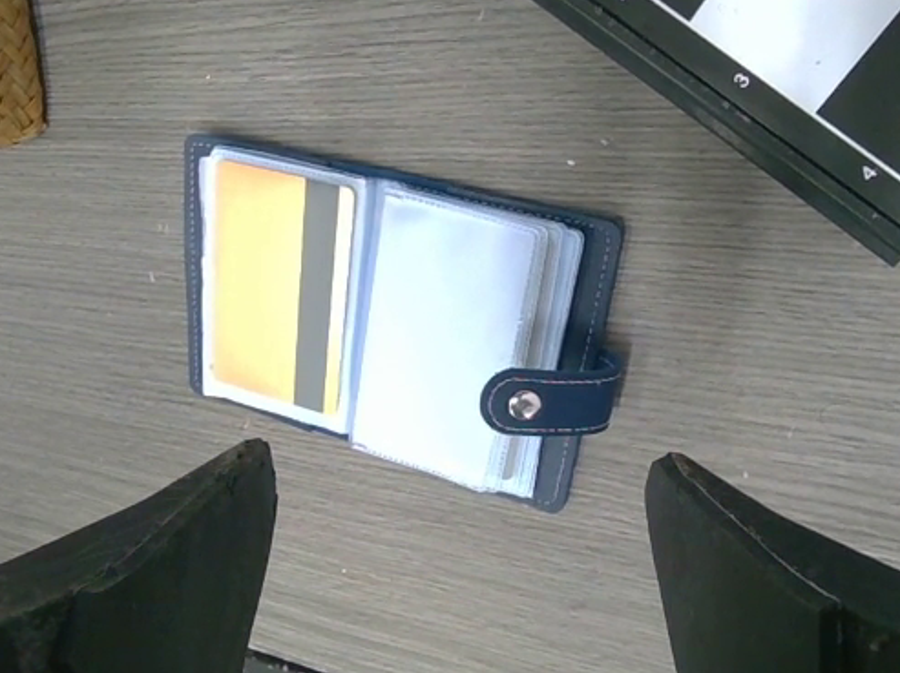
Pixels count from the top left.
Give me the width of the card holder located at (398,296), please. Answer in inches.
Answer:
3.9 in
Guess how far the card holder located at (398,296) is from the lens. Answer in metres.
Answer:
0.266 m
